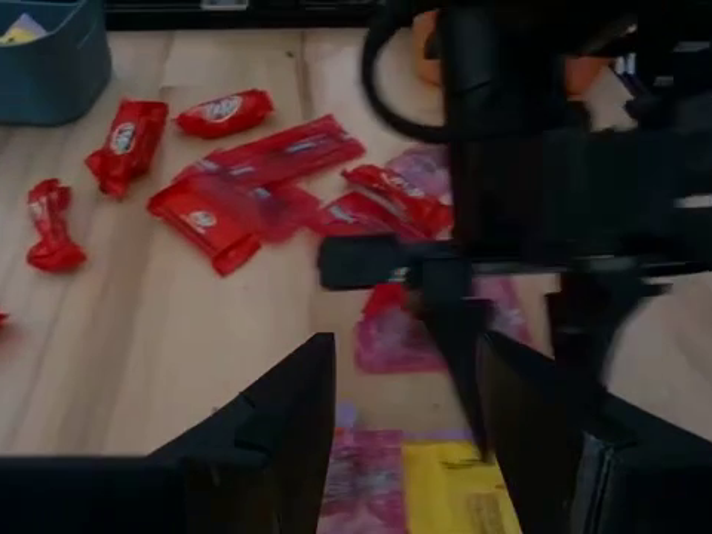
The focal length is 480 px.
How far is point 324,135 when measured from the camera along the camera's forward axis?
0.42 metres

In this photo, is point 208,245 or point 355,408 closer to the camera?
point 355,408

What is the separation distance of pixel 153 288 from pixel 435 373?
0.625ft

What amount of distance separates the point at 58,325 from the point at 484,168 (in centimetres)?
27.0

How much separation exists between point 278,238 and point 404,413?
154 millimetres

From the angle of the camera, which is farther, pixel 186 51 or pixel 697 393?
pixel 186 51

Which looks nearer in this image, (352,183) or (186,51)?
(352,183)

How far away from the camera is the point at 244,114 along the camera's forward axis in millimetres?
415

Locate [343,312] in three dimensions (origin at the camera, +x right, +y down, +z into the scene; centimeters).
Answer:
(-0.8, 2.9, 31.1)

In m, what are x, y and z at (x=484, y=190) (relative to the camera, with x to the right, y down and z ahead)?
(0.053, -0.032, 0.198)

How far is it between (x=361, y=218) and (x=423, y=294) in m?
0.17

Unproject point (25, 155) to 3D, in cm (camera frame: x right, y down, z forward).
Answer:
(-27.5, -9.3, 39.7)

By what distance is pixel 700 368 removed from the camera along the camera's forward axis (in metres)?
0.29

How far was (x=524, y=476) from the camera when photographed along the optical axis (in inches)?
3.19

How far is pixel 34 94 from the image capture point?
1.281ft

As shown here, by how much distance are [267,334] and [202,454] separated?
24.6 cm

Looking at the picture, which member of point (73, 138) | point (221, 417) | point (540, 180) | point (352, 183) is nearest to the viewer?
point (221, 417)

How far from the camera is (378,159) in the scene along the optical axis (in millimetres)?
407

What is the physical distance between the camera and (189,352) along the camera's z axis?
0.947 feet

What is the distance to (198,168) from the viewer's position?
38.4cm

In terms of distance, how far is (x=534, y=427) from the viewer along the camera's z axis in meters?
0.08

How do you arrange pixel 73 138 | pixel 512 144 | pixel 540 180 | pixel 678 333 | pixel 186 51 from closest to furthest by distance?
pixel 540 180
pixel 512 144
pixel 678 333
pixel 73 138
pixel 186 51

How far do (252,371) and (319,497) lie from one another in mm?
206
